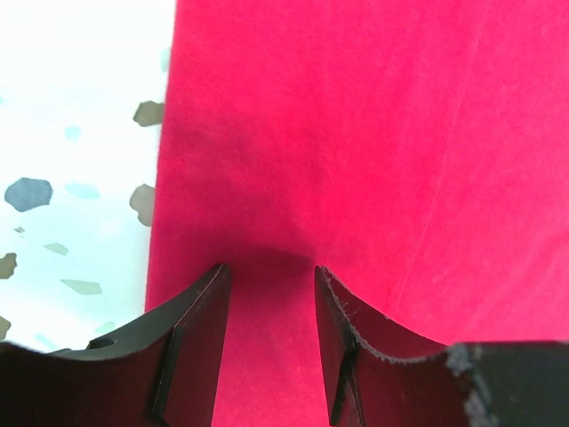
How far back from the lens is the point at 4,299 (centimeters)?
13.3 centimeters
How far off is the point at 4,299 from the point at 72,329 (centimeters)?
2.7 centimeters
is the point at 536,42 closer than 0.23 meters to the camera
Yes
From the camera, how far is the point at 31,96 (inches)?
4.5 inches
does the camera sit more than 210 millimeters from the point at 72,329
No
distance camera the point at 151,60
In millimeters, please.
119 millimeters
